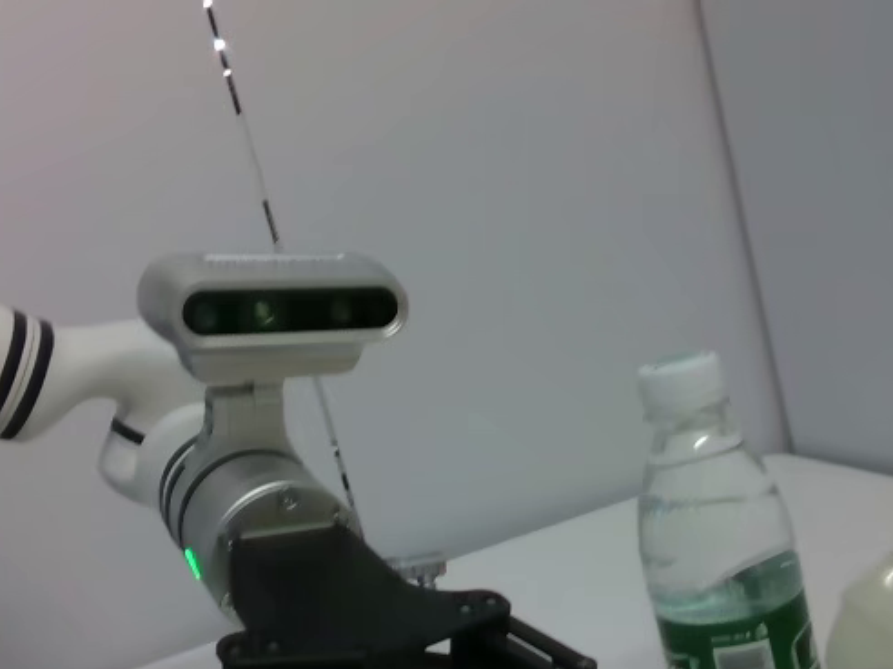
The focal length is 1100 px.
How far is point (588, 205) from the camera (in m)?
0.875
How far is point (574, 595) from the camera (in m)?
0.720
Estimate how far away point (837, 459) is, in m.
0.877
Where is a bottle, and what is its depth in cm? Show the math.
Location: (732, 619)
Edges: (651, 600), (801, 567)
Span in the image = sqrt((801 - 651)^2 + (600 - 567)^2) = 154 px
Actual span ≈ 5.9 cm
Depth = focal length * actual span / span in the image = 1100 * 5.9 / 154 = 42.1 cm
